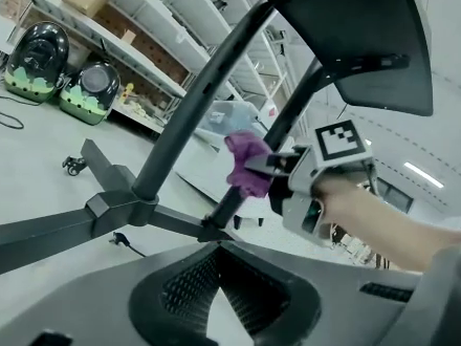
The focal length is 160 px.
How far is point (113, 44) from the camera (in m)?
0.91
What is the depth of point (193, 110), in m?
0.27
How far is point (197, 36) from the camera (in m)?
1.74
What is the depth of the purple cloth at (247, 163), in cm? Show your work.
Actual size ≈ 12.0 cm
Endpoints: (247, 131), (247, 196)
Apparent size = 196 - 131 = 65 px
Depth = focal length * actual size / apparent size = 160 * 12.0 / 65 = 29.5 cm
